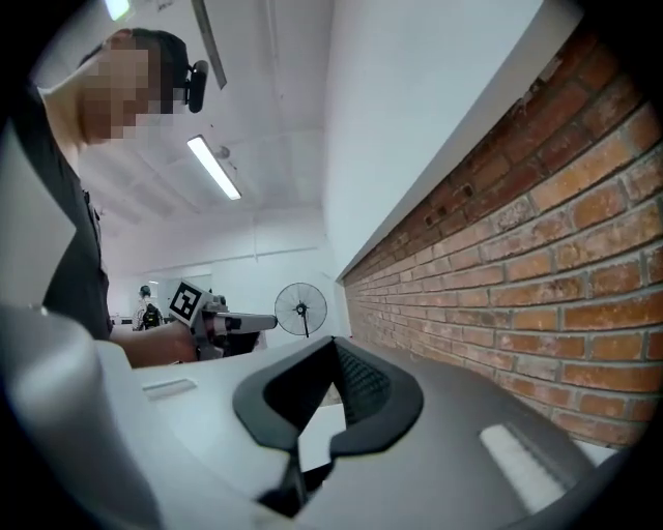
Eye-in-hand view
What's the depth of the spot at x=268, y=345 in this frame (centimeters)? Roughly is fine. The spot at x=268, y=345 sits about 258 centimeters away.
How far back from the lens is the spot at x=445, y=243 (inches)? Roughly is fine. 18 inches or so.
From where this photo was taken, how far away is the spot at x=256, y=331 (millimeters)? About 236 millimeters.
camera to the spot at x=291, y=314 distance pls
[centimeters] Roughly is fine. That's 234 centimeters.
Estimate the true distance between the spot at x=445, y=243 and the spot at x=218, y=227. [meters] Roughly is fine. Somewhere around 3.94 meters.
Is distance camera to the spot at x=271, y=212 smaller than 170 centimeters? Nope
